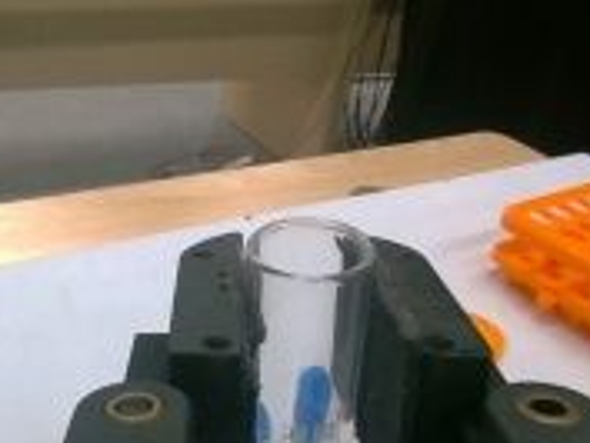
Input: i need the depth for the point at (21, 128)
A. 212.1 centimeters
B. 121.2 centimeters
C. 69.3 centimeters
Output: A
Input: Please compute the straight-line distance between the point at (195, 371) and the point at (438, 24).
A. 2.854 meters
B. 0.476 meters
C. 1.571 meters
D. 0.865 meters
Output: C
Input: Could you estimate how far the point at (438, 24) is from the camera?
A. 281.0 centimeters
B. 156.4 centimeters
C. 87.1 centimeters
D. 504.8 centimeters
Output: B
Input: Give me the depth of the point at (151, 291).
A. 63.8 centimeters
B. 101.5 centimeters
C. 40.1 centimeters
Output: C
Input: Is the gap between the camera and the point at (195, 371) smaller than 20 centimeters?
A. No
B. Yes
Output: B
